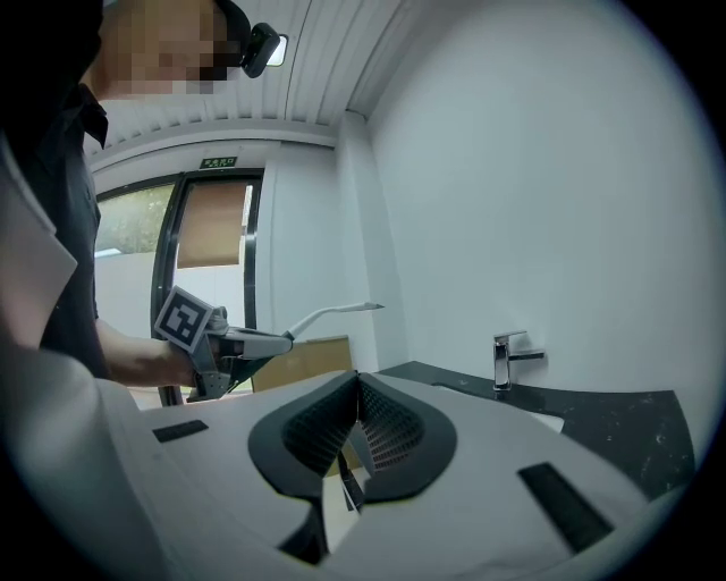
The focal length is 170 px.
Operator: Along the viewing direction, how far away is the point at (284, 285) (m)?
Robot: 0.996 m
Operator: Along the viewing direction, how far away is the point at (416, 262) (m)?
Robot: 0.755 m
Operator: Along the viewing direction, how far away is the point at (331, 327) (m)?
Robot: 1.026 m
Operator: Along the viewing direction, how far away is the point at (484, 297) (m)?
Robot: 0.496 m
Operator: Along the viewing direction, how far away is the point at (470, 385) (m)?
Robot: 0.479 m
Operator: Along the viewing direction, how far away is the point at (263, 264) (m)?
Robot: 0.976 m
